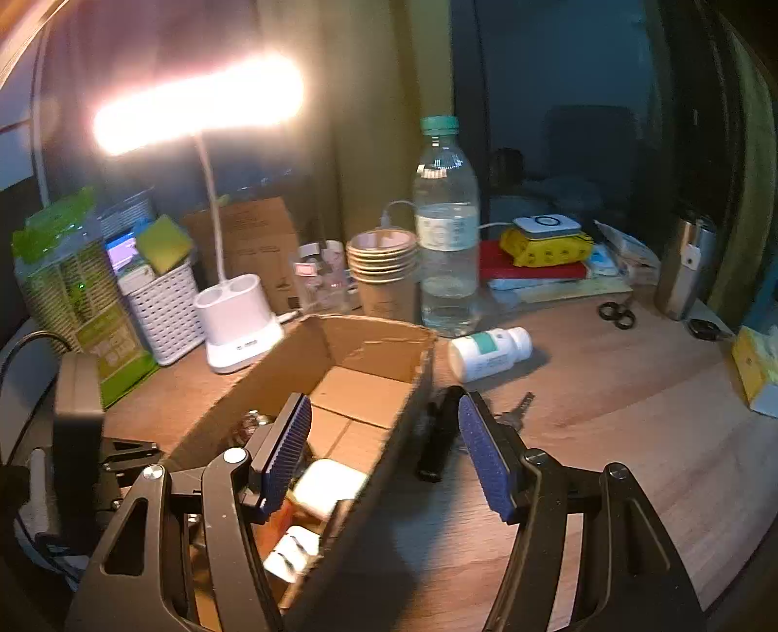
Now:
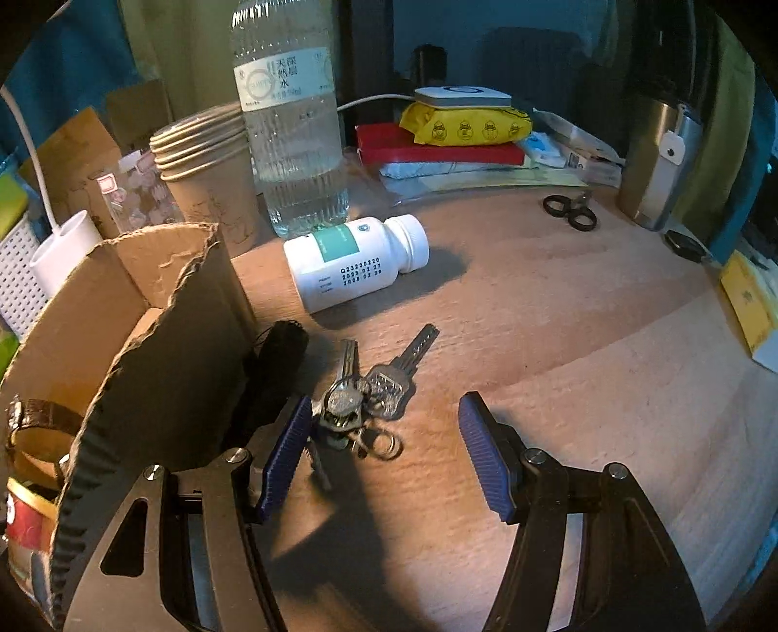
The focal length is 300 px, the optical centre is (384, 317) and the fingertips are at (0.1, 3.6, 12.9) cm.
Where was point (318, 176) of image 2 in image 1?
[465, 296]
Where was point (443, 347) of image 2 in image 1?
[537, 404]
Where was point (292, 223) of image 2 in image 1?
[437, 320]
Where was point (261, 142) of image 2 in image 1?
[434, 271]
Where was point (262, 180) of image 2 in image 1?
[429, 294]
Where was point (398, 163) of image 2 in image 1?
[503, 279]
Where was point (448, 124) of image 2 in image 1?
[537, 252]
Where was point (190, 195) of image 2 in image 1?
[379, 295]
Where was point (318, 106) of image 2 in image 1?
[471, 252]
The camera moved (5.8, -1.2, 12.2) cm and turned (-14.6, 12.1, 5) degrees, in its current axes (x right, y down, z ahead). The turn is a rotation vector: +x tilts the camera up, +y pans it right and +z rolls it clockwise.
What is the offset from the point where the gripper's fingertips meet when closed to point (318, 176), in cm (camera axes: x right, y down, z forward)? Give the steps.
Same point in image 1: (465, 296)
Lens distortion: too large to triangulate
Estimated depth ~ 18.1 cm
Right of the camera ~ -4.4 cm
Down from the camera ~ -9.4 cm
From the fingertips = (right, down, depth) - fingertips = (-4.4, -9.4, 18.1) - (0.1, 3.6, 12.9) = (-4.5, -13.0, 5.2) cm
Between the fingers? no
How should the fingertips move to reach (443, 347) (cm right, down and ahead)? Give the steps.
Same point in image 1: (537, 404)
Lens distortion: too large to triangulate
Estimated depth ~ 15.1 cm
Right of the camera = (x - centre x) * depth / focal length = (443 - 384) * 15.1 / 300 = 3.0 cm
Down from the camera = (y - centre y) * depth / focal length = (347 - 317) * 15.1 / 300 = 1.5 cm
From the fingertips = (right, down, depth) - fingertips = (3.0, 1.5, 15.1) - (0.1, 3.6, 12.9) = (2.9, -2.1, 2.2) cm
Between the fingers? no
